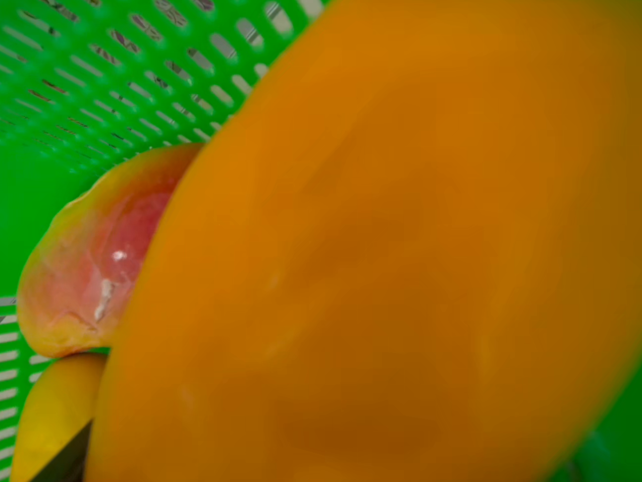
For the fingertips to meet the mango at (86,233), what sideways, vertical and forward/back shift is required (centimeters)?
left 7.4, up 2.9, forward 4.7
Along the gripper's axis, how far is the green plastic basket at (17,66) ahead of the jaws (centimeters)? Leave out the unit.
6.0
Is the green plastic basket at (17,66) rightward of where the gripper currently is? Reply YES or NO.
NO
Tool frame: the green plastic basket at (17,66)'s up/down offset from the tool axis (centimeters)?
up 8.2
